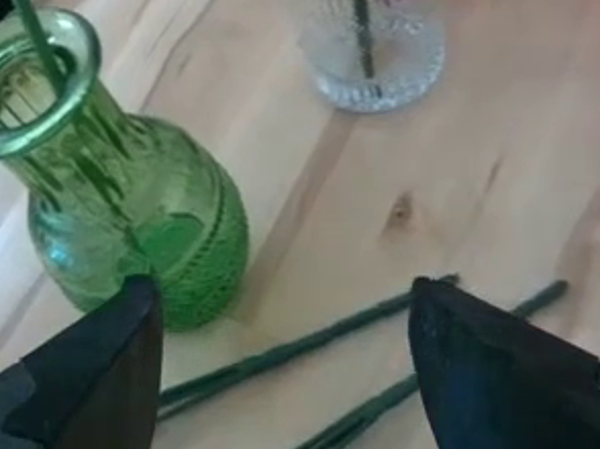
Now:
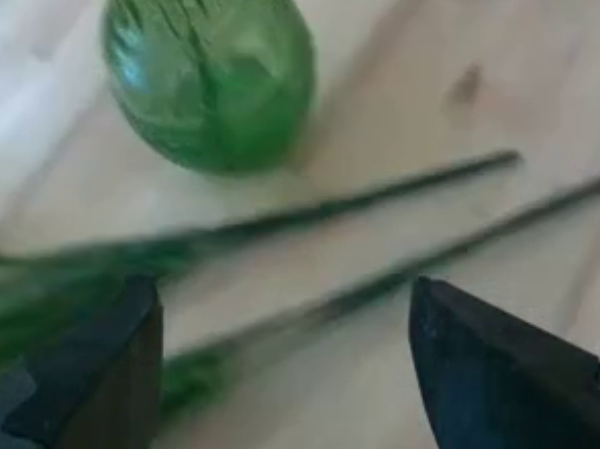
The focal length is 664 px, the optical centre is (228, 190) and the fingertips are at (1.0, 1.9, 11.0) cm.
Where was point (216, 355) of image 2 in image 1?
out of view
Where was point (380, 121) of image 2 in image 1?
[321, 260]
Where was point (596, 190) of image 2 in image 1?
[542, 304]
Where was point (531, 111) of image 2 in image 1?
[466, 231]
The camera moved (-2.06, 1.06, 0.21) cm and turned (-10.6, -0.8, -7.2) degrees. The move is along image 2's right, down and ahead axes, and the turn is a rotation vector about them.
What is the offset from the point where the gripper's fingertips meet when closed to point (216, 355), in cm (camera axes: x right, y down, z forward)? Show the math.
In image 1: out of view, so can't triangulate
Estimated depth ≈ 24.8 cm
Right of the camera = (x − centre x) × depth / focal length = (216 − 228) × 24.8 / 664 = -0.4 cm
Down from the camera = (y − centre y) × depth / focal length = (355 − 190) × 24.8 / 664 = 6.2 cm
From the fingertips = (right, down, depth) − fingertips = (-0.4, 6.2, 24.8) − (1.0, 1.9, 11.0) = (-1.4, 4.3, 13.8) cm
Between the fingers? no
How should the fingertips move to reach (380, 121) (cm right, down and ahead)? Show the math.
In image 1: (321, 260)
Lens distortion: small
Corrected for the turn = (321, 260) rotated by (10.6, 0.8, 7.2) degrees = (328, 149)
Shift in x = 328 − 380 = -52 px
Pixels from centre = 328 − 228 = 100 px
Depth = (focal length × move right − pixels from centre × move ahead) / shift = (664 × (-2.06) − 100 × 0.21) / (-52) = (-1367.84 − 21) / (-52) = -1388.84 / (-52) = 26.7 cm
Right of the camera = (x − centre x) × depth / focal length = (380 − 228) × 26.7 / 664 = 6.1 cm
Down from the camera = (y − centre y) × depth / focal length = (121 − 190) × 26.7 / 664 = -2.8 cm
From the fingertips = (right, down, depth) − fingertips = (6.1, -2.8, 26.7) − (1.0, 1.9, 11.0) = (5.1, -4.7, 15.7) cm
Between the fingers? no
